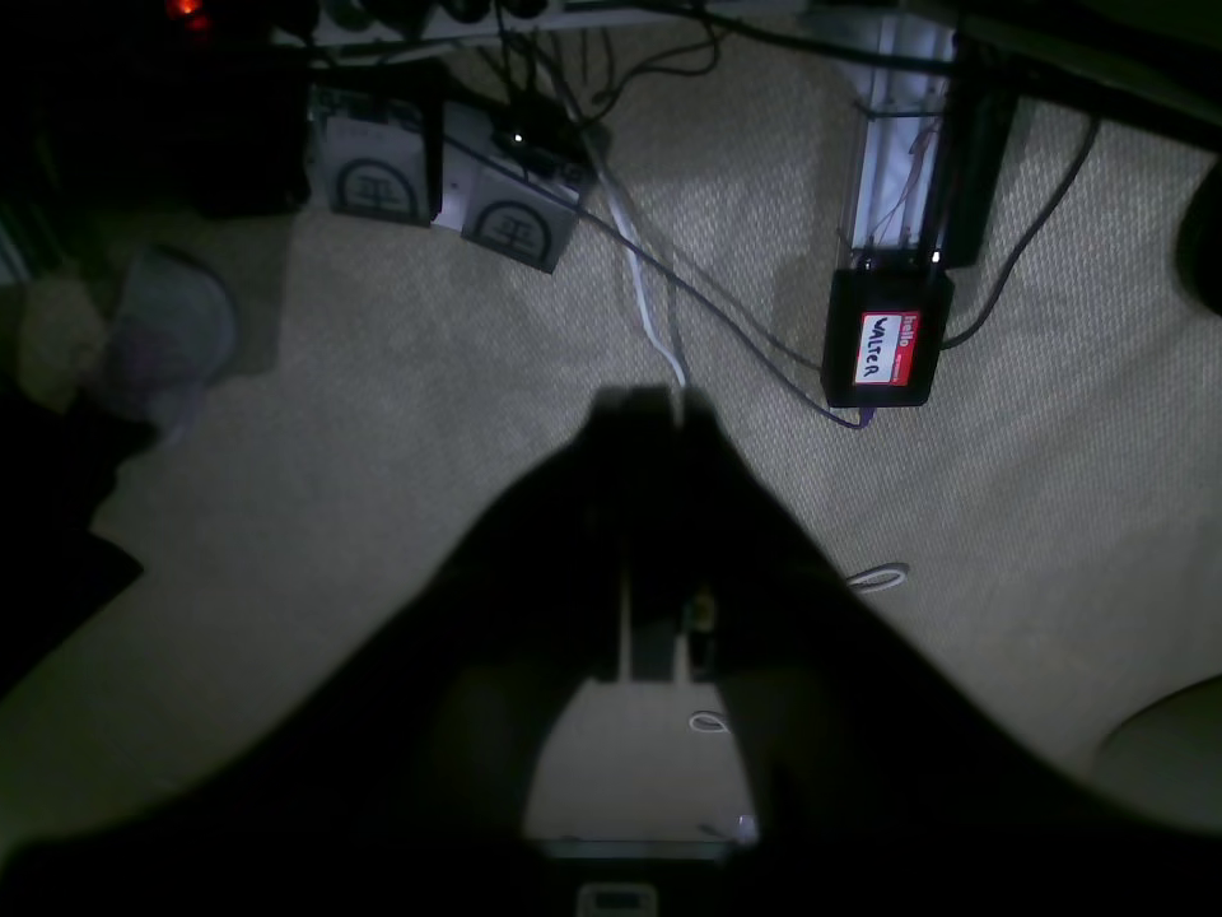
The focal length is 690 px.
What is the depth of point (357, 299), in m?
0.716
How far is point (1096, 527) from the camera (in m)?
0.866
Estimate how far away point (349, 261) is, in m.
0.691
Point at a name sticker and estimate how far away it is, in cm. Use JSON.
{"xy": [886, 336], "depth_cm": 63.8}
